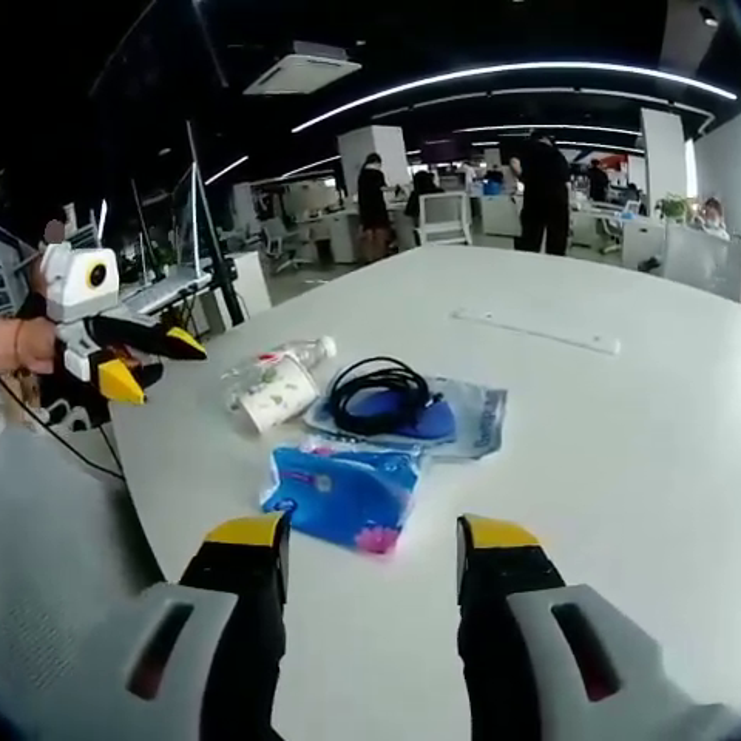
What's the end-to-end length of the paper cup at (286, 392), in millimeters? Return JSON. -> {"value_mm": 83}
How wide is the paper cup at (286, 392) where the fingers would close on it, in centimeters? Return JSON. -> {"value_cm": 5.5}
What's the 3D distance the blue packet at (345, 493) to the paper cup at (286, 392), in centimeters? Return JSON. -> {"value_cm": 14.5}
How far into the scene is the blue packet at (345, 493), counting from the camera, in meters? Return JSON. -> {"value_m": 0.261}
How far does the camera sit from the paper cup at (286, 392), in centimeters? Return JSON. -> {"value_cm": 35.9}
